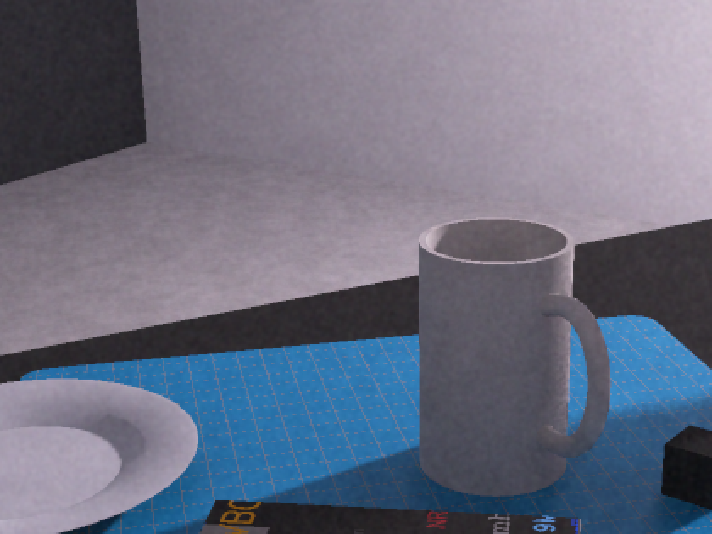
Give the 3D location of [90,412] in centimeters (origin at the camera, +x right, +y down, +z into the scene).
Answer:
(-13.6, 7.5, 68.5)

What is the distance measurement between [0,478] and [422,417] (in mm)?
201

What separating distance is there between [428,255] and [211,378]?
20.1cm

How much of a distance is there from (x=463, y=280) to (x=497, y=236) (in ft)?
0.216

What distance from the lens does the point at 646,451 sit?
649mm

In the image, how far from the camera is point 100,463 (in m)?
0.641

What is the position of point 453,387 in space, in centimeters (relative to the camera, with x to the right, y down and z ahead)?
(4.4, 5.4, 60.0)

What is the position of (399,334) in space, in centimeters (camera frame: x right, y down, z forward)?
(2.6, 4.1, 80.7)

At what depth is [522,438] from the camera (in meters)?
0.602

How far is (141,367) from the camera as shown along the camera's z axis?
0.764m

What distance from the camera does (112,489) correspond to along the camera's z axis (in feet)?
1.990

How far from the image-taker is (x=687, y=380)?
72.9 cm

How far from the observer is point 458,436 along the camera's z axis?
0.606 metres

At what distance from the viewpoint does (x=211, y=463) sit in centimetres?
64.7

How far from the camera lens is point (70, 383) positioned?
0.709 meters
